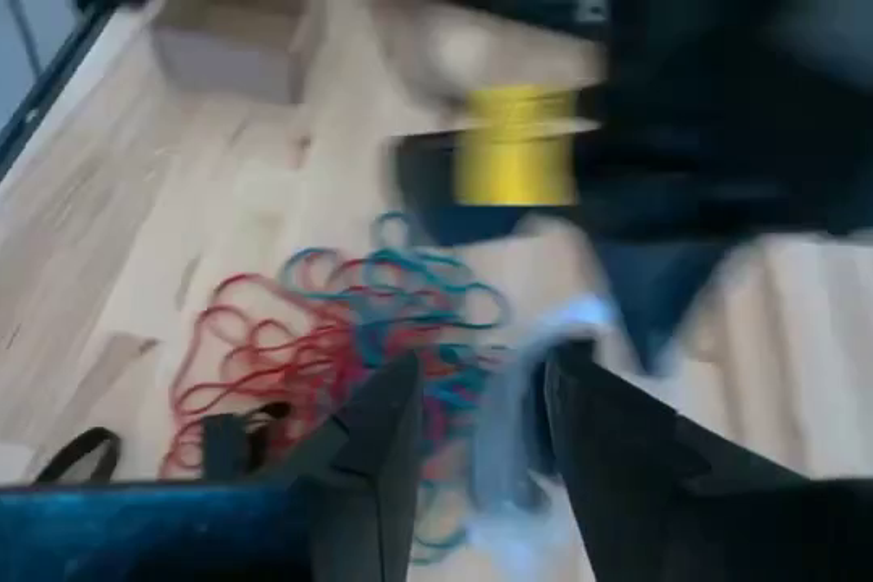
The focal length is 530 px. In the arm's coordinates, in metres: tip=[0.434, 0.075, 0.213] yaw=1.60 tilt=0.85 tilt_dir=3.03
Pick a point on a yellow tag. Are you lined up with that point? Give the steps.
Yellow tag: at (513, 154)
Where the gripper would land if lowered straight down: (395, 497)
Offset right in the picture: about 0.008 m
Offset up in the picture: about 0.055 m
Picture right, in the arm's axes = (cos(yaw), sin(yaw)) = (cos(1.60), sin(1.60)) = (-0.029, 1.000)
Picture up, in the arm's axes = (-sin(yaw), cos(yaw)) = (-1.000, -0.029)
Move = offset right * picture right + offset up * picture up = 0.008 * (-0.029, 1.000) + 0.055 * (-1.000, -0.029) = (-0.055, 0.006) m
Target = tip + move = (0.434, 0.075) + (-0.055, 0.006) = (0.379, 0.081) m
Length of the move = sqrt((-0.055)^2 + 0.006^2) = 0.055 m
Lined up (within 0.02 m)? 0.055 >= 0.02, so no
